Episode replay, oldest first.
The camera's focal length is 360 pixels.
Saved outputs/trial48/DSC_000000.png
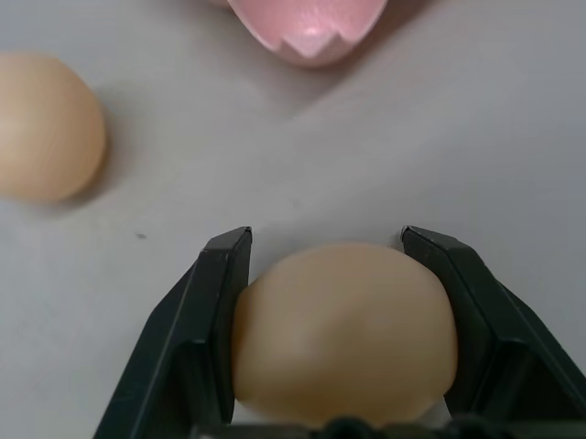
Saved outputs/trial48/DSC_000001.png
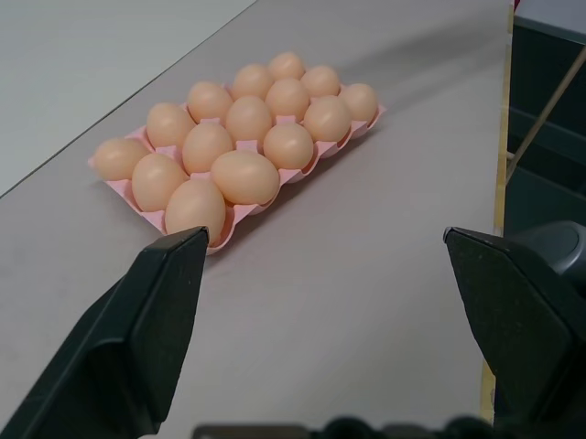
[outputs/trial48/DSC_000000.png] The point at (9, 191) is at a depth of 4.1in.
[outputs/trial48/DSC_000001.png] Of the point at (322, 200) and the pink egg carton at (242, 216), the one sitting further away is the point at (322, 200).
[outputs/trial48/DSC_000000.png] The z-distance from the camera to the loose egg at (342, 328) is 2.5in.
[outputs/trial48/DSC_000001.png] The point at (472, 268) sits 3.5in from the camera.
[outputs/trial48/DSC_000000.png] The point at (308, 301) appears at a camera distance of 2.7in.
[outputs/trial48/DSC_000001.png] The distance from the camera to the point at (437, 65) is 17.2in.
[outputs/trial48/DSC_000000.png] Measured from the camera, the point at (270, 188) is 4.3in away.
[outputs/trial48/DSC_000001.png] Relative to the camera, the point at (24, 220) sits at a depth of 10.6in.
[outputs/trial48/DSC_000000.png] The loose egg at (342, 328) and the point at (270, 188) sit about 2.2in from each other.
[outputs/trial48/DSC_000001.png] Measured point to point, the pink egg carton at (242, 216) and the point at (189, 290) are 6.5in apart.
